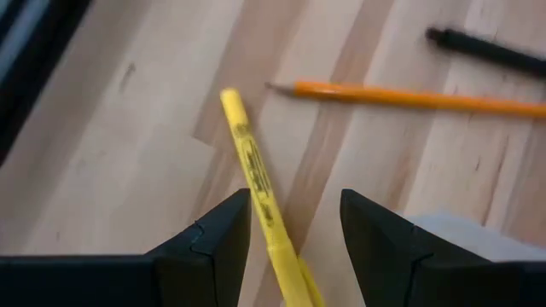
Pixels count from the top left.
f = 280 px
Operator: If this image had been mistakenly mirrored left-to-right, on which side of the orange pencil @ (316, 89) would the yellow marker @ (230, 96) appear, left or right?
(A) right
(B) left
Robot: (A) right
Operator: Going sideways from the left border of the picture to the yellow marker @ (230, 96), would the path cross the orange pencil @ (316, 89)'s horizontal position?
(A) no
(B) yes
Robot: (A) no
